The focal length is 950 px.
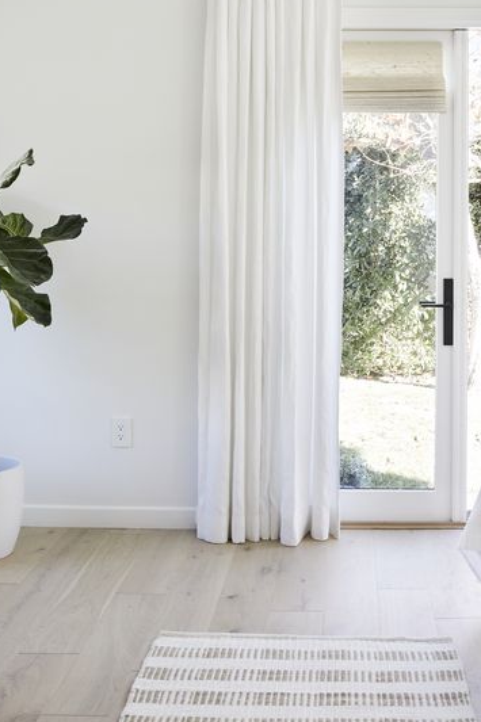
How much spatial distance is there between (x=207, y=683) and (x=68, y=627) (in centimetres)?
58

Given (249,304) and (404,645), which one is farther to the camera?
(249,304)

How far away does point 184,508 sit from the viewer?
4017 millimetres

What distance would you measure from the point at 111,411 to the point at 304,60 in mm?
1607

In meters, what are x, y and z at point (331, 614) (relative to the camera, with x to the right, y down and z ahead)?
(0.30, 0.80, 3.19)

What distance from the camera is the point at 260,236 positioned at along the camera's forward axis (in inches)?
146

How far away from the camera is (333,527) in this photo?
12.8 ft

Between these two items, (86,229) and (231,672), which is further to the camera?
(86,229)

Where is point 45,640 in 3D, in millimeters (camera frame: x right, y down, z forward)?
(-567, 807, 3054)

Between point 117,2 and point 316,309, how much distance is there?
4.86 feet

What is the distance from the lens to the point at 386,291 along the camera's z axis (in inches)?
154

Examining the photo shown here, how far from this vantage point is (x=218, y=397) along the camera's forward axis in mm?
3803

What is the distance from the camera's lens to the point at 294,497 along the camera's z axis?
3.79 meters

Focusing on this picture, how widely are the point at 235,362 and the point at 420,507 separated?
99cm

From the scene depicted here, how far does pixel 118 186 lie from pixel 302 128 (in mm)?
791

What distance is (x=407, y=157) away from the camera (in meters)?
3.82

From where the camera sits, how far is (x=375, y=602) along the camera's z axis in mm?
3276

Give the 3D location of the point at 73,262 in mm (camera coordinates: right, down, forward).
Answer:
(-672, -408, 3926)

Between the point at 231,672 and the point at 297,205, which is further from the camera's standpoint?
the point at 297,205

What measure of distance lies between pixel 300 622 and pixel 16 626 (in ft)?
2.84

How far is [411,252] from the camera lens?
3.88m
